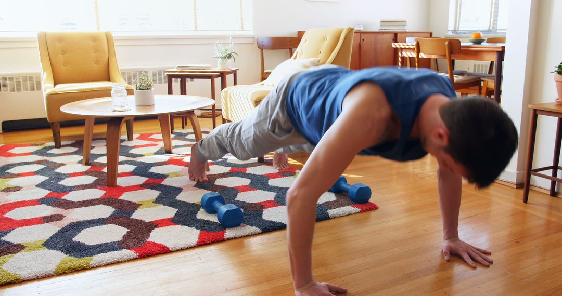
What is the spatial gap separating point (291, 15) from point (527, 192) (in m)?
3.55

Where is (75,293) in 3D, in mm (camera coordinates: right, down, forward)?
(-630, 448, 1384)

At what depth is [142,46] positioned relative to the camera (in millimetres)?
4445

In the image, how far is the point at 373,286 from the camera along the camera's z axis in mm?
1418

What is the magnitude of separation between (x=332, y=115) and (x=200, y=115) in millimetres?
3462

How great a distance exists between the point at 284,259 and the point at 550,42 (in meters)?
1.75

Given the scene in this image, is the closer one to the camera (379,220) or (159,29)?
(379,220)

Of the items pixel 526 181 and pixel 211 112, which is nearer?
pixel 526 181

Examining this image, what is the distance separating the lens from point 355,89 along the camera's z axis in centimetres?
115

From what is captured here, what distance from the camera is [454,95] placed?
3.85ft

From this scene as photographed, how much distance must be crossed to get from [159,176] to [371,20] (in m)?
3.98

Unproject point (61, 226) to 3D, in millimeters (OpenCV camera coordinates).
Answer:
(-907, 323, 1860)

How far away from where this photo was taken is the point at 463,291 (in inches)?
54.6

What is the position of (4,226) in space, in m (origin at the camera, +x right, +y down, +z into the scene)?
(-1.14, 0.32, 1.86)

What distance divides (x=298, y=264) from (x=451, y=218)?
69 centimetres

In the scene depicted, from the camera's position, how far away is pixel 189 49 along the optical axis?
4.65 metres

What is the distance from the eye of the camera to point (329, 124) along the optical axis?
4.07ft

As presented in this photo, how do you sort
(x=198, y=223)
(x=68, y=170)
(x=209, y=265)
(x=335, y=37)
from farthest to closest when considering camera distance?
(x=335, y=37)
(x=68, y=170)
(x=198, y=223)
(x=209, y=265)

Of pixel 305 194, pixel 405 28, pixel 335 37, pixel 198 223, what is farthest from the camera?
pixel 405 28

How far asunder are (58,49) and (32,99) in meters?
0.63

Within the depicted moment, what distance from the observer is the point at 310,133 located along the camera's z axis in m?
1.39

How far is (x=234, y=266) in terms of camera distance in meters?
1.55

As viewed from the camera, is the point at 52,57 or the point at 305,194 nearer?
the point at 305,194
